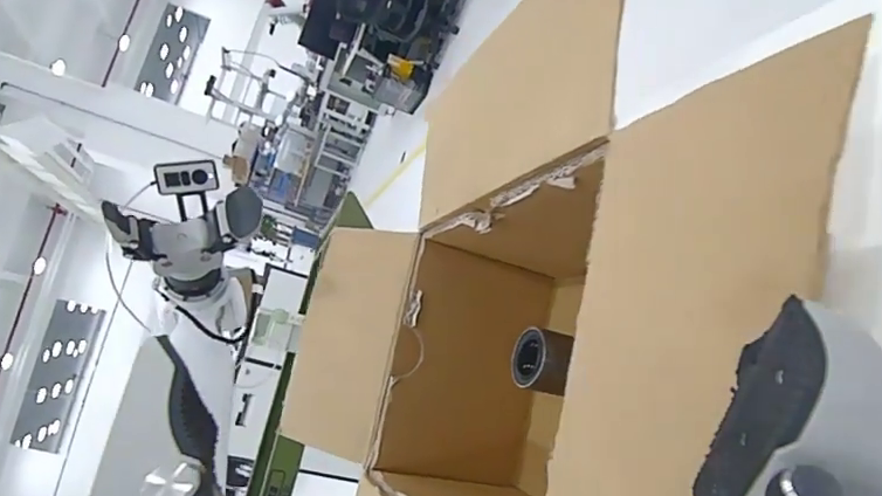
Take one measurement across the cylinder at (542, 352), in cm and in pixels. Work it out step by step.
Real size ≈ 4.9 cm
Edge pixels: (535, 391), (546, 330)
Apparent size = √((546 - 535)² + (391 - 330)²) = 62 px
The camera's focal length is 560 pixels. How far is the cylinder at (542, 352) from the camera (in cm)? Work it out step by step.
Depth = focal length × real size / apparent size = 560 × 4.9 / 62 = 44.3 cm
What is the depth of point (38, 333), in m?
5.777
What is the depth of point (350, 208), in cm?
109.6
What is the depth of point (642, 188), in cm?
22.3
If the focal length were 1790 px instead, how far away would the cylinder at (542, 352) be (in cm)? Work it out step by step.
Depth = focal length × real size / apparent size = 1790 × 4.9 / 62 = 141.5 cm
